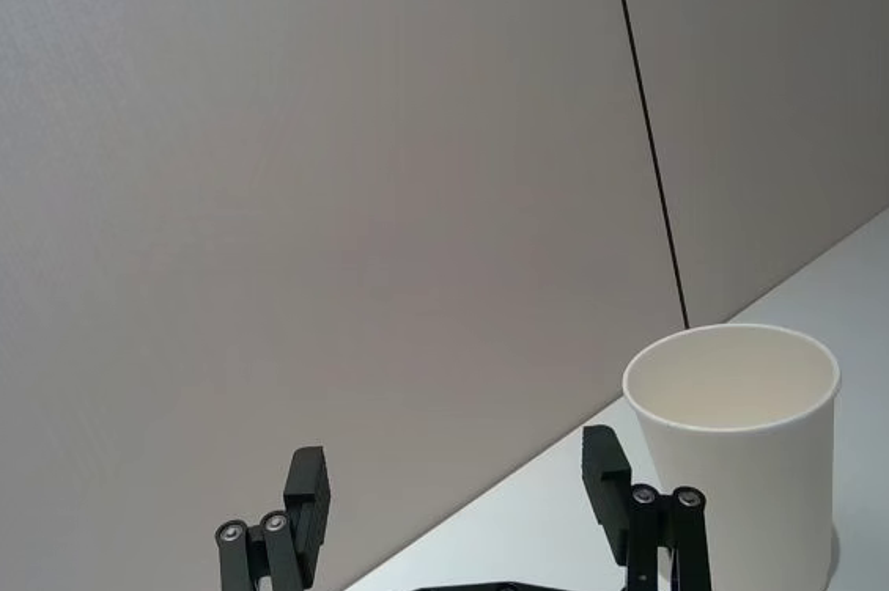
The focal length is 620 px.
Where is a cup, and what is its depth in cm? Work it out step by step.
Position in the image: (735, 466)
Edges: (655, 466), (832, 473)
Apparent size = √((832 - 655)² + (473 - 466)²) = 177 px
Actual size ≈ 7.2 cm
Distance from the camera = focal length × actual size / apparent size = 620 × 7.2 / 177 = 25.2 cm
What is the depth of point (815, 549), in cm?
26.9
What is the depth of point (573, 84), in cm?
43.1
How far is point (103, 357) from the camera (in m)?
0.30
